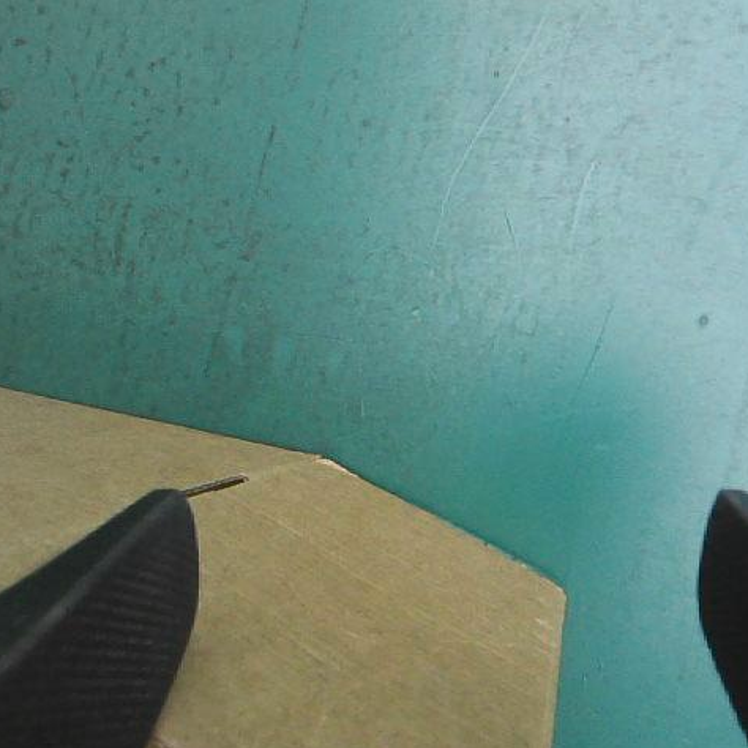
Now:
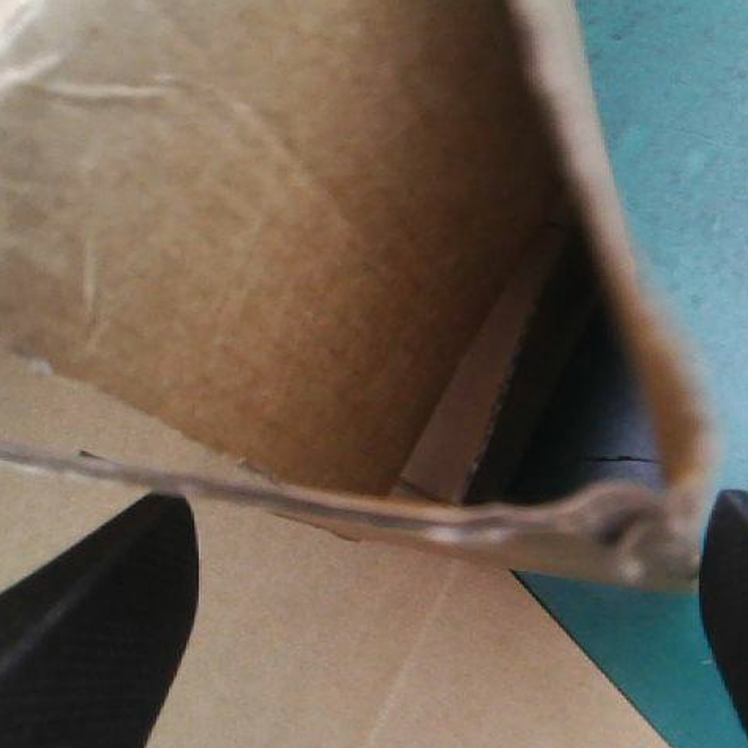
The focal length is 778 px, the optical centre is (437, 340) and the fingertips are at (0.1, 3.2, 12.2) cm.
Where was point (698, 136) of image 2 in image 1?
[330, 339]
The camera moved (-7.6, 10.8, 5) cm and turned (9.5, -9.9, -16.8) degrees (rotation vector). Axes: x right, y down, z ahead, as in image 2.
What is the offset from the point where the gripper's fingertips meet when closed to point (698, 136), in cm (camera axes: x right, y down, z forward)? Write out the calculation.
Match in image 1: (330, 339)
Lens distortion: small
With the camera's turn undone = (330, 339) rotated by (-9.5, 9.9, 16.8) degrees = (449, 456)
Parallax in y = 456 - 136 = 320 px
Pixels from centre = 456 - 340 = 116 px
Depth = (focal length * move down - pixels from centre * move ahead) / parallax = (778 * 10.8 - 116 * 5) / 320 = (8402.4 - 580) / 320 = 7822.4 / 320 = 24.4 cm
Right of the camera = (x - centre x) * depth / focal length = (698 - 437) * 24.4 / 778 = 8.2 cm
Down from the camera = (y - centre y) * depth / focal length = (136 - 340) * 24.4 / 778 = -6.4 cm
From the fingertips = (right, down, depth) - fingertips = (8.2, -6.4, 24.4) - (0.1, 3.2, 12.2) = (8.1, -9.6, 12.2) cm
Between the fingers? no
